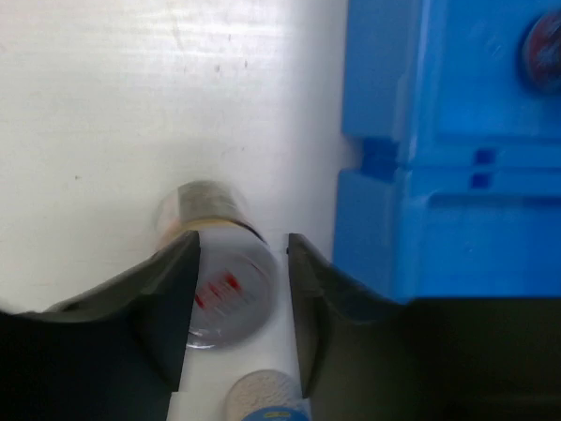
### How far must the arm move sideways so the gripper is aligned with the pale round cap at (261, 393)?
1.0 centimeters to the right

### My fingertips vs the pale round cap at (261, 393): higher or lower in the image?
higher

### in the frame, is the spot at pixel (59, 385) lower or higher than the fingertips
lower

